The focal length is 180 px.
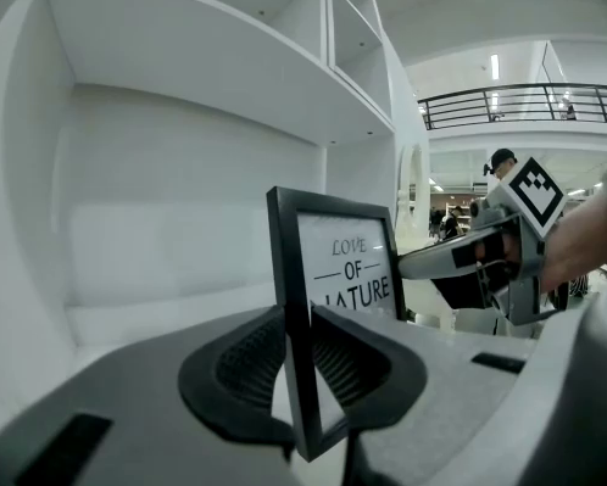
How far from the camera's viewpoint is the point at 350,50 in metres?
0.404

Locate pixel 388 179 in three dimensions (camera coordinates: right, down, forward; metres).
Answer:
(0.233, -0.169, 0.458)

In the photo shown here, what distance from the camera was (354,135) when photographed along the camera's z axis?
1.531ft

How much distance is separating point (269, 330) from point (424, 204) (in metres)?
2.056

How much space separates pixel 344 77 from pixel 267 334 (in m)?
0.382

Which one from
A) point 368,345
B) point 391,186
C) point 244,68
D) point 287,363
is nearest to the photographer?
point 368,345

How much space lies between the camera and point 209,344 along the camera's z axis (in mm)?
70

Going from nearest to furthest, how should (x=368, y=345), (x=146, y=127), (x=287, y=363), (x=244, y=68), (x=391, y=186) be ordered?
(x=368, y=345), (x=287, y=363), (x=244, y=68), (x=146, y=127), (x=391, y=186)

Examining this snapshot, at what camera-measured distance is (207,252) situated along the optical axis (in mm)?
399

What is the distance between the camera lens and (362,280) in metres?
0.149

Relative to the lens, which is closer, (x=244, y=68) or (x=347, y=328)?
(x=347, y=328)

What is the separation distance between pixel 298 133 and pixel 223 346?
54.7 centimetres

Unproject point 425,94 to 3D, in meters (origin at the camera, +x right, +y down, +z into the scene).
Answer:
(3.434, -3.963, 3.541)

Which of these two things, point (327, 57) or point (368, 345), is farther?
point (327, 57)

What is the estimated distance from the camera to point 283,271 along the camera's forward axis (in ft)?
0.392

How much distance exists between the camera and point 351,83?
0.856 ft

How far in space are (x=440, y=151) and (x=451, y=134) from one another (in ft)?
1.581

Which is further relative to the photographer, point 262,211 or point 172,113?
point 262,211

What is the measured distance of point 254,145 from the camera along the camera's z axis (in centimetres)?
42.8

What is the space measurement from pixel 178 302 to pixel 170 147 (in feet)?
1.077

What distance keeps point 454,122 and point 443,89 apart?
102.1cm

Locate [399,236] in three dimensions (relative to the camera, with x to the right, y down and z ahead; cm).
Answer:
(62.2, -3.0, 112.7)

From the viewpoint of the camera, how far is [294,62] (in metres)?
0.198
